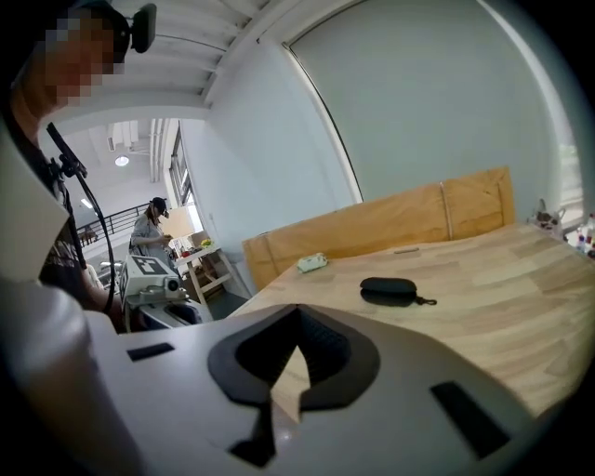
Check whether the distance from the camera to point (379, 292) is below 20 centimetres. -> no
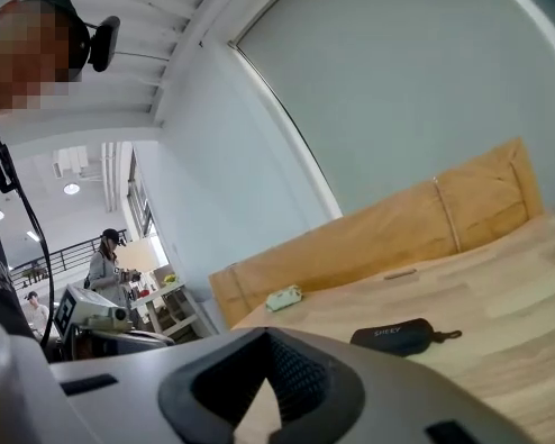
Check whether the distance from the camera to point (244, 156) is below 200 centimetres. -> yes
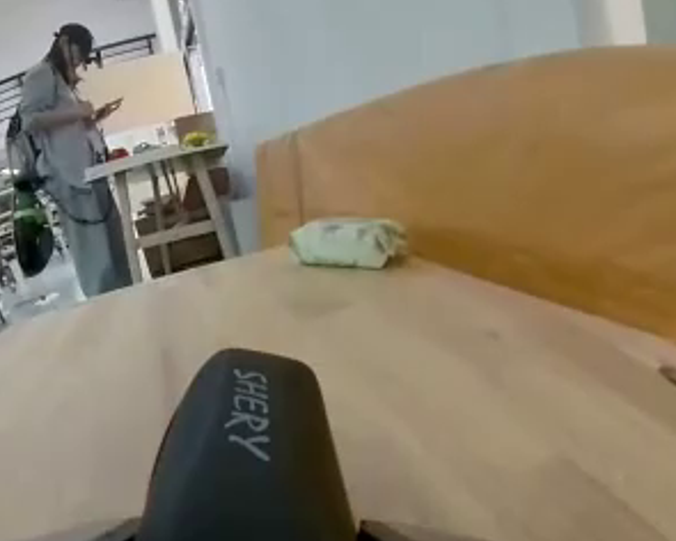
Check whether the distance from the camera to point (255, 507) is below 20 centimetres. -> yes
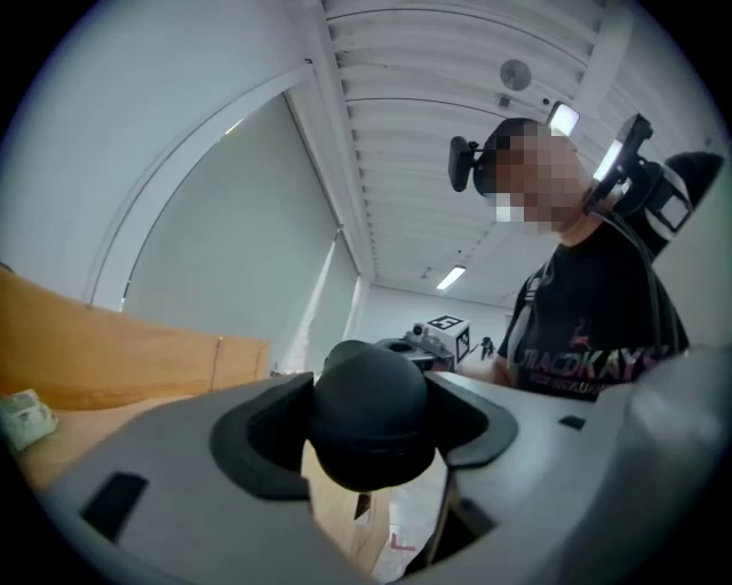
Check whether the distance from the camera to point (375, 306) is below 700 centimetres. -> yes
